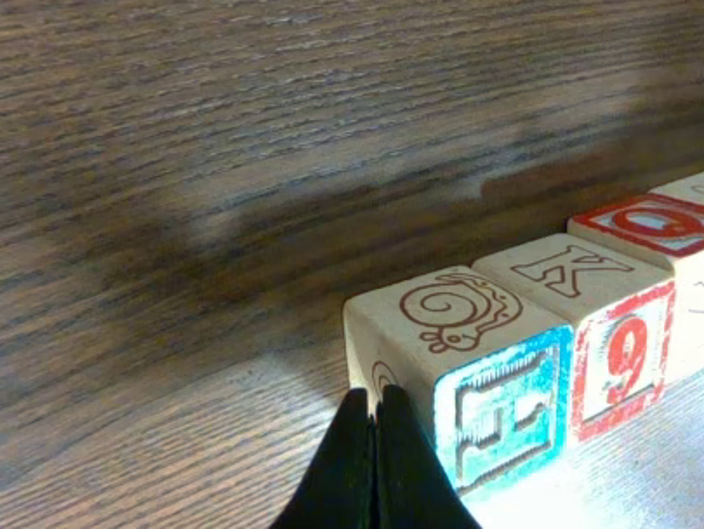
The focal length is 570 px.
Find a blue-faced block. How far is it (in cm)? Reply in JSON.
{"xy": [451, 338], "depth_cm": 9.6}
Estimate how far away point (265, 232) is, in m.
0.099
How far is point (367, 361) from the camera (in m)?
0.106
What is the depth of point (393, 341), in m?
0.097
